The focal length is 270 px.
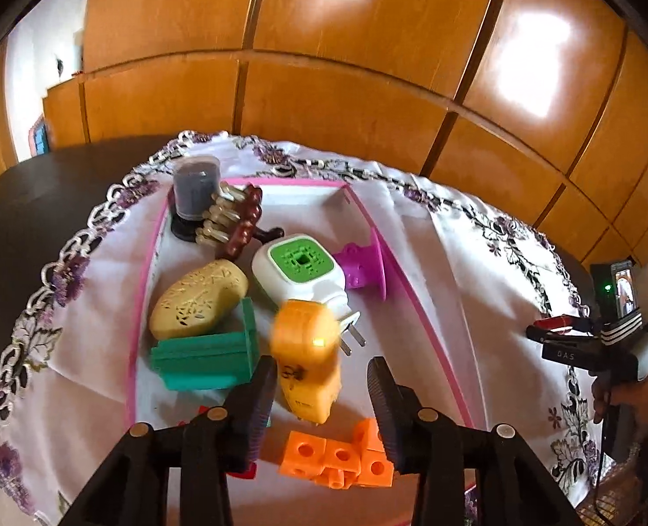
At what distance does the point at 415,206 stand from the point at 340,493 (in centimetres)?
35.3

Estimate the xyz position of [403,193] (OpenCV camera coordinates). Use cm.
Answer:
(12.0, -10.8, 38.6)

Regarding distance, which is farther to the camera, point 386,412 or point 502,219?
point 502,219

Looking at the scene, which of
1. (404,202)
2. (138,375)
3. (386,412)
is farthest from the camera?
(404,202)

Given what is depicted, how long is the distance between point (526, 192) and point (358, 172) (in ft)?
1.52

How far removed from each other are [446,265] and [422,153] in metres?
0.30

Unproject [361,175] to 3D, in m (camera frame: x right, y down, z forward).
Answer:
(0.056, -0.134, 0.390)

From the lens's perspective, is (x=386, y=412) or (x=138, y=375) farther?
(x=138, y=375)

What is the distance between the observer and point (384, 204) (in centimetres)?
34.3

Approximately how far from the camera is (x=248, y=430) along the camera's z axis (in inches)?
2.60

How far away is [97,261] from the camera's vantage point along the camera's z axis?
0.601 ft

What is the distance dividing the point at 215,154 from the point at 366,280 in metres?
0.30

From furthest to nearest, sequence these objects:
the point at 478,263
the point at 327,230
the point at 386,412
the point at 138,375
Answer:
the point at 478,263, the point at 327,230, the point at 138,375, the point at 386,412

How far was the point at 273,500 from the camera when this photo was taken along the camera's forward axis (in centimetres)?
10.0

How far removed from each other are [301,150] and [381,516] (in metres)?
0.47

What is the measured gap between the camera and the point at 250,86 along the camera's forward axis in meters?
0.39

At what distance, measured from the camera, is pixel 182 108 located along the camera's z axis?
0.40m

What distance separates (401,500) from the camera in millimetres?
109

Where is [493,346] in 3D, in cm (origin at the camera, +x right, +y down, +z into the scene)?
(17.3, 8.0, 22.4)

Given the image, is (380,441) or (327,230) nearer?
(380,441)

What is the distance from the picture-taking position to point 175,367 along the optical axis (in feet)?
0.38

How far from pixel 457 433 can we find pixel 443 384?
0.346 ft

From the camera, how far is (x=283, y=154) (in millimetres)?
391
